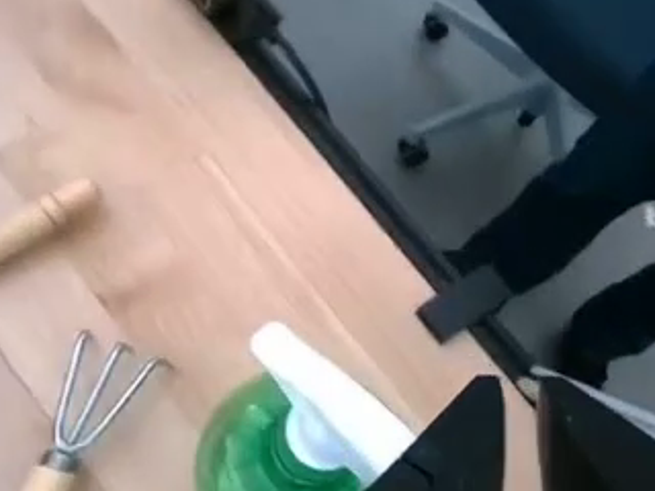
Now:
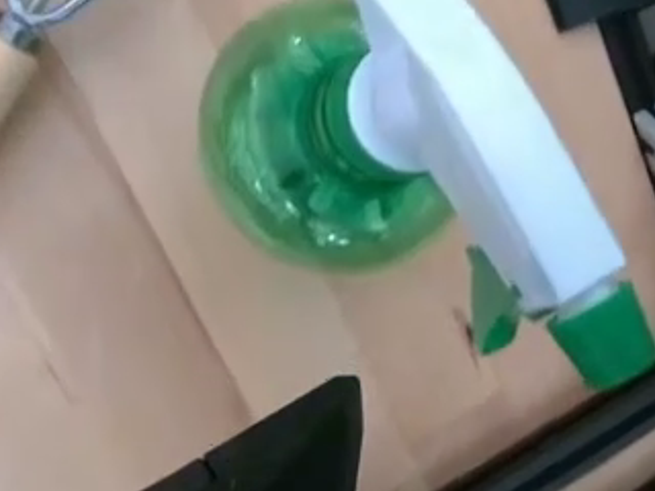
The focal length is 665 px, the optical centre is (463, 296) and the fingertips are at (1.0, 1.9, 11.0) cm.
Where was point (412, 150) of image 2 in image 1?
[333, 456]
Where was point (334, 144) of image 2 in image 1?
[288, 469]
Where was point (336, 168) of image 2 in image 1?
[297, 485]
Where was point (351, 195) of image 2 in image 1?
out of view
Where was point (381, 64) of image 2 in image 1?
[298, 409]
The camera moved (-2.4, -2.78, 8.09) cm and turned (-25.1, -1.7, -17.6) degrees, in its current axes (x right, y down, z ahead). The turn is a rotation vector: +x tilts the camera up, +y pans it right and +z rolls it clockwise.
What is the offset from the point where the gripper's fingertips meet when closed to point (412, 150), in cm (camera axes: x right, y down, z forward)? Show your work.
Match in image 1: (333, 456)
Lens distortion: small
With the camera's turn undone = (333, 456) rotated by (25.1, 1.7, 17.6) degrees = (356, 120)
Parallax in x = 356 − 412 = -56 px
Pixels from centre = 356 − 463 = -107 px
Depth = (focal length × move right − pixels from centre × move ahead) / parallax = (665 × (-2.4) − (-107) × 8.09) / (-56) = (-1596 − (-865.63)) / (-56) = -730.37 / (-56) = 13.0 cm
Right of the camera = (x − centre x) × depth / focal length = (412 − 463) × 13.0 / 665 = -1.0 cm
Down from the camera = (y − centre y) × depth / focal length = (150 − 296) × 13.0 / 665 = -2.9 cm
From the fingertips = (right, down, depth) − fingertips = (-1.0, -2.9, 13.0) − (1.0, 1.9, 11.0) = (-2.0, -4.8, 2.0) cm
If I closed now, would that point be between the fingertips? no
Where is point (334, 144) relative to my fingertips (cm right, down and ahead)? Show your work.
Match in image 1: (288, 469)
Lens distortion: small
With the camera's turn undone = (288, 469) rotated by (25.1, 1.7, 17.6) degrees = (310, 119)
Parallax in y = 119 − 144 = -25 px
Pixels from centre = 119 − 296 = -177 px
Depth = (focal length × move down − pixels from centre × move ahead) / parallax = (665 × (-2.78) − (-177) × 8.09) / (-25) = (-1848.7 − (-1431.93)) / (-25) = -416.77 / (-25) = 16.7 cm
Right of the camera = (x − centre x) × depth / focal length = (334 − 463) × 16.7 / 665 = -3.2 cm
Down from the camera = (y − centre y) × depth / focal length = (144 − 296) × 16.7 / 665 = -3.8 cm
From the fingertips = (right, down, depth) − fingertips = (-3.2, -3.8, 16.7) − (1.0, 1.9, 11.0) = (-4.2, -5.7, 5.7) cm
If I closed now, would that point be between the fingertips? no
